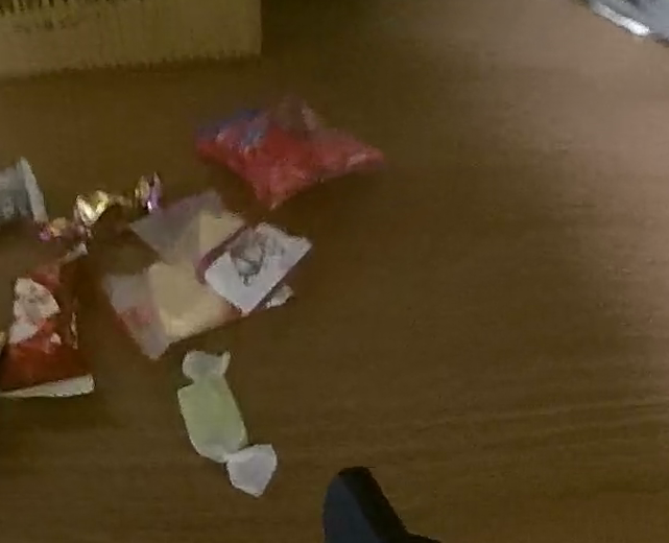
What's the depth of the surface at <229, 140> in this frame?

0.269 meters.

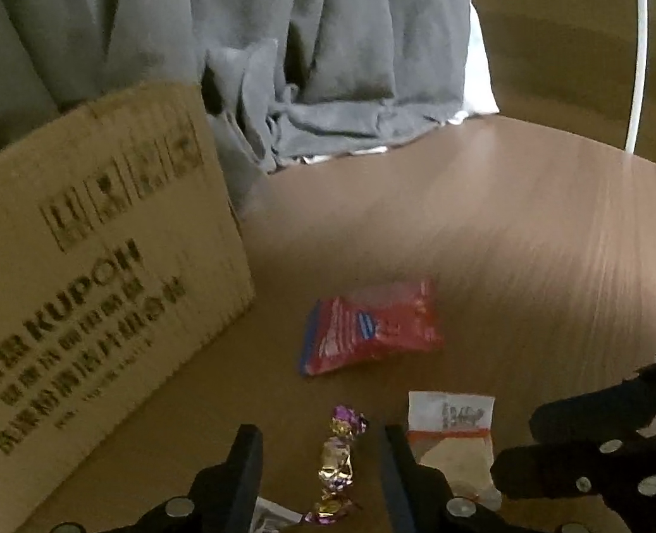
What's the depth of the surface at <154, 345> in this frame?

0.193 meters.

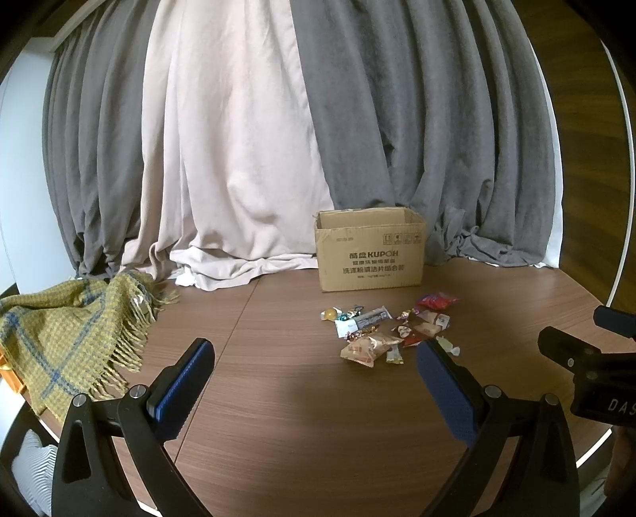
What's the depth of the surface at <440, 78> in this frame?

0.368 meters.

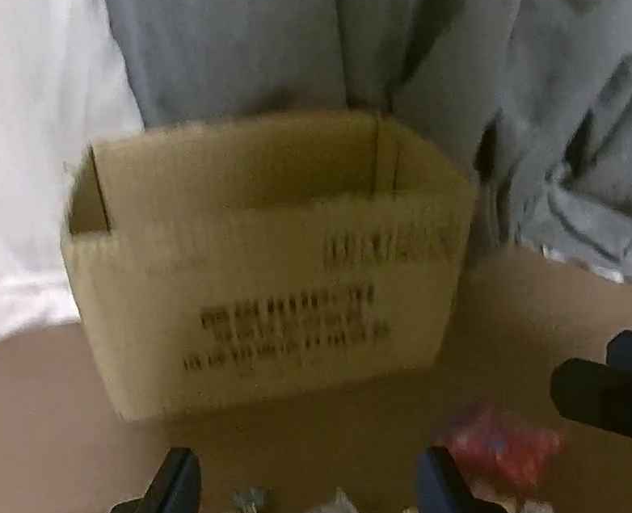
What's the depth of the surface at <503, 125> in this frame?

0.406 meters.

